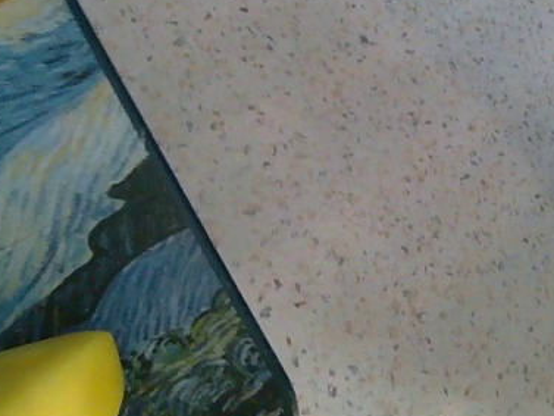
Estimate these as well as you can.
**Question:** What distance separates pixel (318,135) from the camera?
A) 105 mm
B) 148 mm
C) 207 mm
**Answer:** C

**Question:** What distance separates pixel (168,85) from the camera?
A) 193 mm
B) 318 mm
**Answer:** A

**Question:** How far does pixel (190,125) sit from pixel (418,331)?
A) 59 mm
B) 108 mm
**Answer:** B

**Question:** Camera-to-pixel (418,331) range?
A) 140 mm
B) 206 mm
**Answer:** B

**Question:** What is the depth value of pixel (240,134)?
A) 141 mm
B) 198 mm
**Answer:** B

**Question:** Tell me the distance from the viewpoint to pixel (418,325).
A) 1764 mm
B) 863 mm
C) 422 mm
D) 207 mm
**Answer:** D

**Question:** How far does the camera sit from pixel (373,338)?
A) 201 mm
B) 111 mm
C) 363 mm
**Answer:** A

